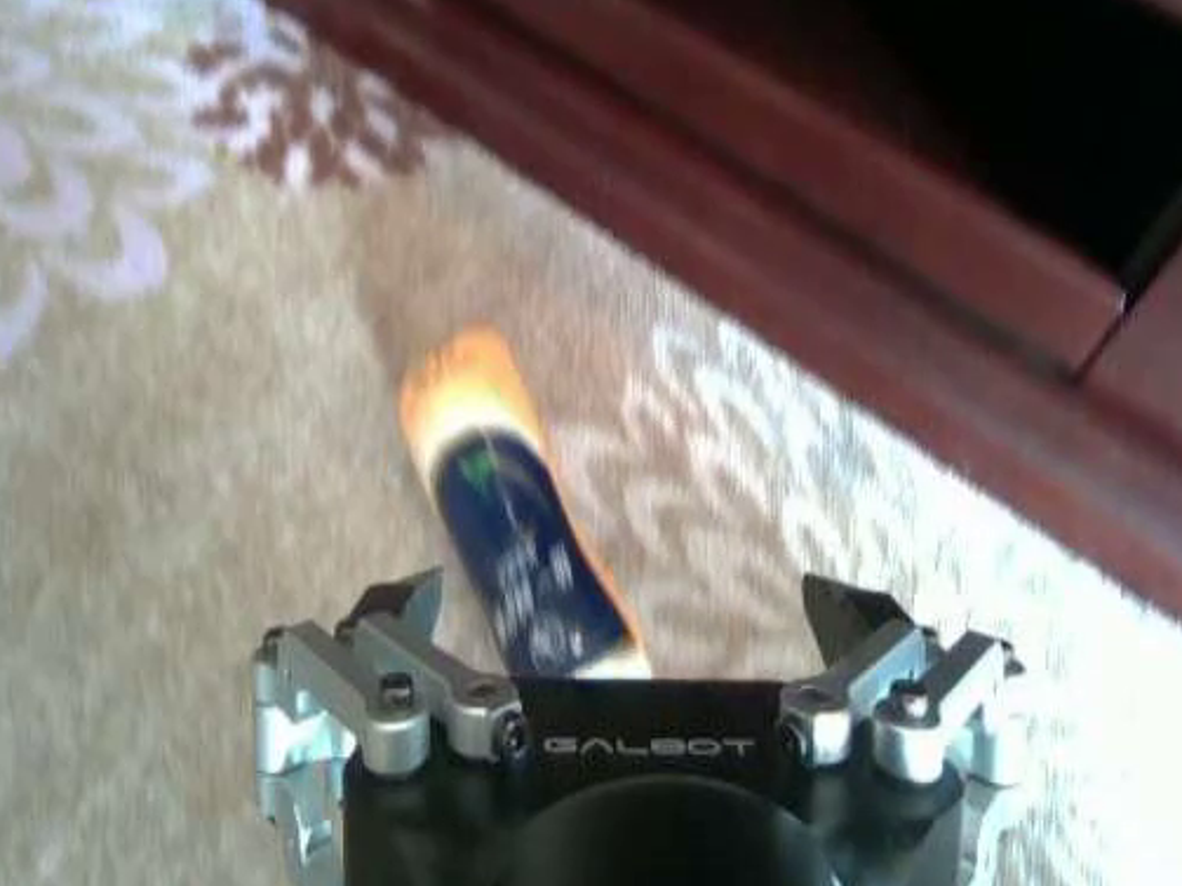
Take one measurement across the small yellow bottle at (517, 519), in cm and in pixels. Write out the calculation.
True size ≈ 5.2 cm
Edges: (456, 548), (561, 500)
Apparent size = √((561 - 456)² + (548 - 500)²) = 115 px
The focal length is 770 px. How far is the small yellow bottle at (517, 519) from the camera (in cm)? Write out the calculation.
Depth = focal length × true size / apparent size = 770 × 5.2 / 115 = 34.8 cm
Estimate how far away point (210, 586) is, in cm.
36.0
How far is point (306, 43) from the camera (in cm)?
58.9
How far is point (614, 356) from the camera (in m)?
0.483
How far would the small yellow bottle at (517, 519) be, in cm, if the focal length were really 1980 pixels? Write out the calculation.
Depth = focal length × true size / apparent size = 1980 × 5.2 / 115 = 89.5 cm
